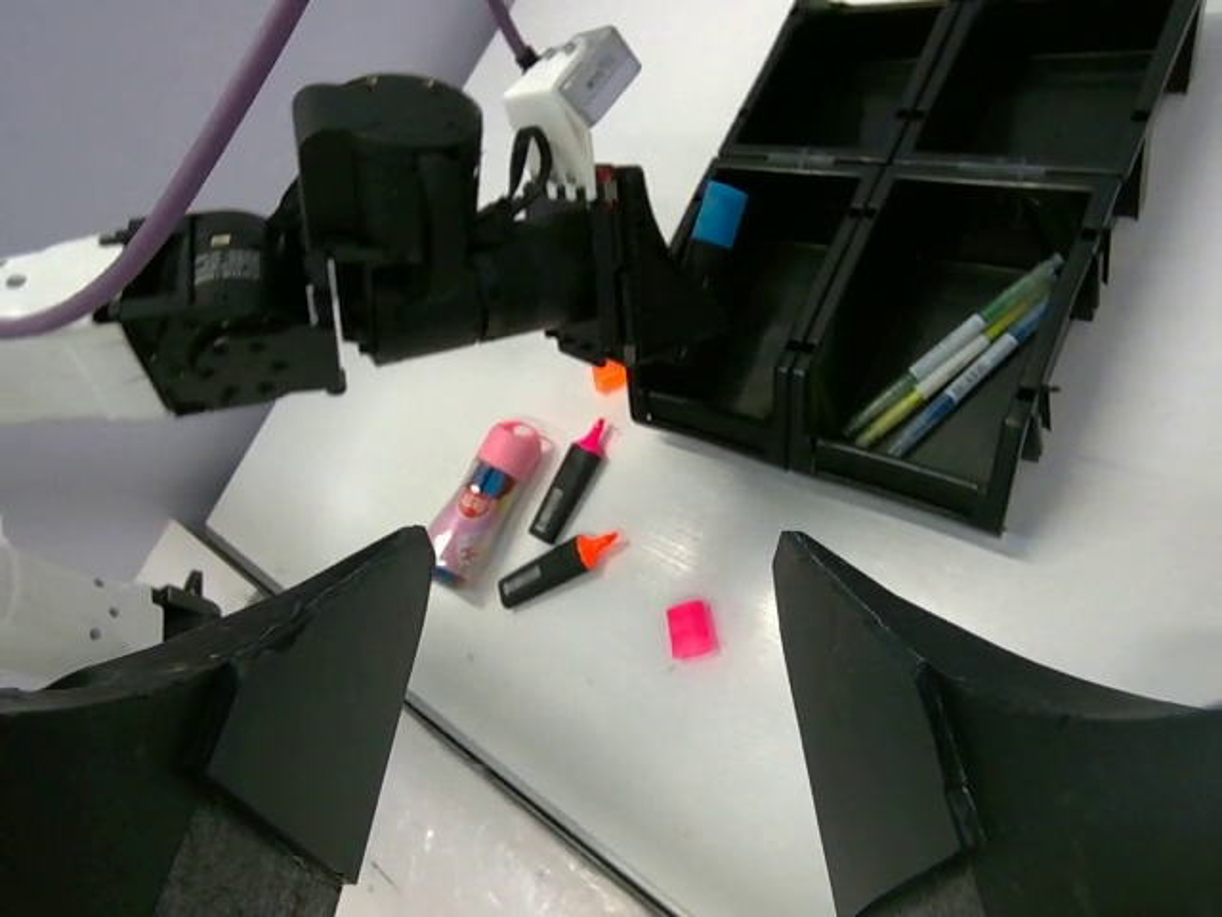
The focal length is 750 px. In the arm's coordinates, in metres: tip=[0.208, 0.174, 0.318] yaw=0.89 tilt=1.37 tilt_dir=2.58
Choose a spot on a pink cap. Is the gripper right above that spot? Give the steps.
Pink cap: pixel (510, 447)
Spot straight below the gripper: (912, 724)
Error right in the image ≈ -0.246 m
Error up in the image ≈ 0.201 m
Image right, in the arm's axes = (cos(yaw), sin(yaw)) = (cos(0.89), sin(0.89)) = (0.629, 0.777)
Image up, in the arm's axes = (-sin(yaw), cos(yaw)) = (-0.777, 0.629)
Move = error right × image right + error up × image up = -0.246 × (0.629, 0.777) + 0.201 × (-0.777, 0.629) = (-0.311, -0.065) m
New position = tip + move = (0.208, 0.174) + (-0.311, -0.065) = (-0.103, 0.109) m
Length of the move = √((-0.311)² + (-0.065)²) = 0.318 m
Lined up (within 0.02 m)? 0.318 ≥ 0.02, so no
